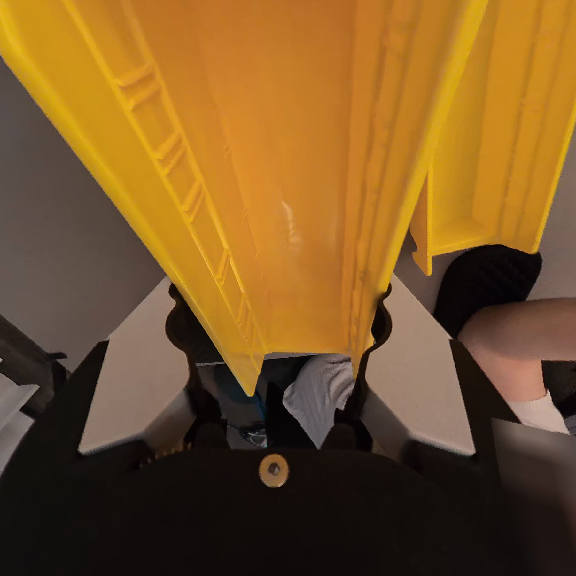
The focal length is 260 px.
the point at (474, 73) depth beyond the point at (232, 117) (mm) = 92
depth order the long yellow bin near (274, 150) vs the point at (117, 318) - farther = point at (117, 318)
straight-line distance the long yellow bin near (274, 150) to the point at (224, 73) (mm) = 52
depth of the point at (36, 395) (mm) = 2120
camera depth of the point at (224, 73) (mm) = 159
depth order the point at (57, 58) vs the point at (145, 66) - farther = point at (145, 66)
